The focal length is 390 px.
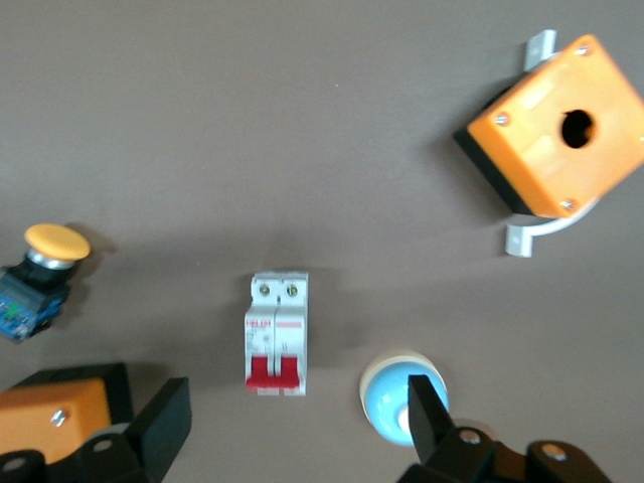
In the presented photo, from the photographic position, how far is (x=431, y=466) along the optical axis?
8.9cm

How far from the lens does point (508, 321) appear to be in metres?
0.30

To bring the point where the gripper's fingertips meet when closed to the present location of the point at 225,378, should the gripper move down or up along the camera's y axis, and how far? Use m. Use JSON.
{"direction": "down", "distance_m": 0.046}

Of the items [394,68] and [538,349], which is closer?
[394,68]

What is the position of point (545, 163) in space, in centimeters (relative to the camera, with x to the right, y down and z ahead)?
(12.7, -4.5, 22.1)

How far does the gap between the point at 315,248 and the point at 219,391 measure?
5.36 inches

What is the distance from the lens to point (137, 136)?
0.28 meters

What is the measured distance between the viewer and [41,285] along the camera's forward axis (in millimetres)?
272

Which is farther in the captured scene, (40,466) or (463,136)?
(463,136)

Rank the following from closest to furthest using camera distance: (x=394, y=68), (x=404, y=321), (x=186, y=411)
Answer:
(x=186, y=411), (x=394, y=68), (x=404, y=321)

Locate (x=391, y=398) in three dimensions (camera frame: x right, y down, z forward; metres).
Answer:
(0.046, 0.107, 0.266)

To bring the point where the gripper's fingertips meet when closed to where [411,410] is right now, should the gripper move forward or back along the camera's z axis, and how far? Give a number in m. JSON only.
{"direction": "back", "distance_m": 0.019}

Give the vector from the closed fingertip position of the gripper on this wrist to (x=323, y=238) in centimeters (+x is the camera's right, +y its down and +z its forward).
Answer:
(1.0, -6.3, 12.6)

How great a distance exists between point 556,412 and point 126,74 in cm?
41.3

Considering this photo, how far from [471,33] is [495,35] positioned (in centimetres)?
1.7

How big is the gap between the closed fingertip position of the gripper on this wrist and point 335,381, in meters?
0.15

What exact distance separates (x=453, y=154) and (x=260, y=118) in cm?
14.2

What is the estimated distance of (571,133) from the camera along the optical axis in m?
0.22

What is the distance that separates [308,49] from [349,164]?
0.281ft

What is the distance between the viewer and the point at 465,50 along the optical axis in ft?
0.90

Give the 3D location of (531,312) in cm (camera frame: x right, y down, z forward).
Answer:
(15.8, 5.3, 29.5)

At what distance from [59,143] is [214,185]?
0.385 feet

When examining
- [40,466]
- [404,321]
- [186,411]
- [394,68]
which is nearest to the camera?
[40,466]

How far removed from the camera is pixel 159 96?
27.8 centimetres

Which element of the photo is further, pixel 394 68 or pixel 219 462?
pixel 219 462

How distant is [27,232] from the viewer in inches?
10.40

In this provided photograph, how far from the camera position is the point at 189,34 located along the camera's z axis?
27.3 centimetres
